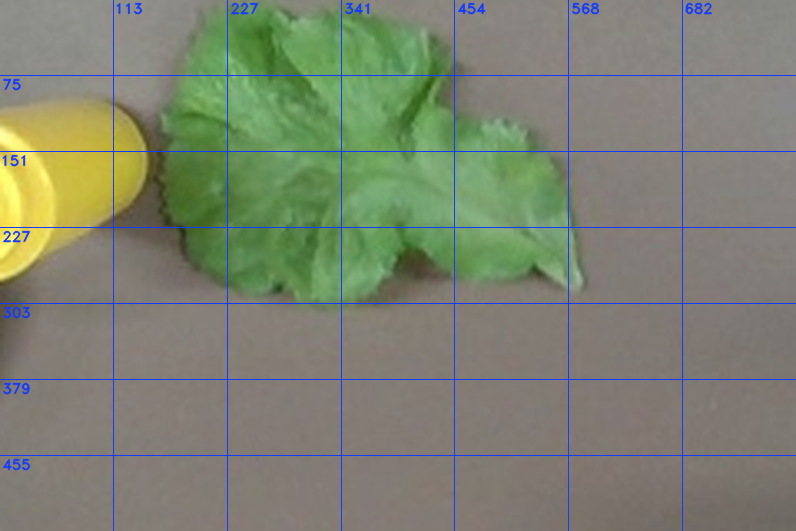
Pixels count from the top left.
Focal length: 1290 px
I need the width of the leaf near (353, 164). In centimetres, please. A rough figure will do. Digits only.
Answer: 10
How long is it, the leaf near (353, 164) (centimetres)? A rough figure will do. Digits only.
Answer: 15
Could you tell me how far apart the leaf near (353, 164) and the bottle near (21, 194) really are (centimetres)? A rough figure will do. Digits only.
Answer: 16
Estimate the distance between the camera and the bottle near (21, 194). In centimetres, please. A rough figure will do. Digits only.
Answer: 36
